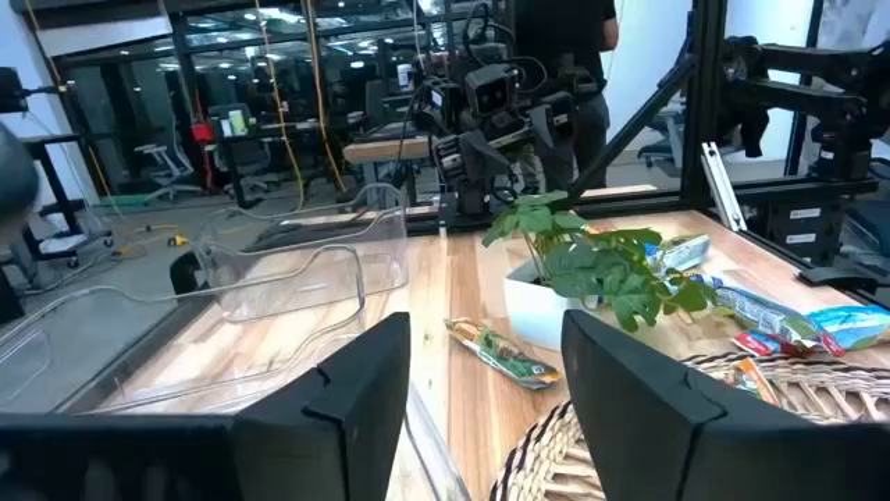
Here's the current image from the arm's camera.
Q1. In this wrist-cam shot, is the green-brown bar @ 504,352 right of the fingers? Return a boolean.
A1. true

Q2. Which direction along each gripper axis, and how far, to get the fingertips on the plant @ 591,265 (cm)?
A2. 10.1 to the right, 7.4 down, 23.4 forward

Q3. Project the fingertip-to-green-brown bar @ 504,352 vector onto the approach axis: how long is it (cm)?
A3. 25.9

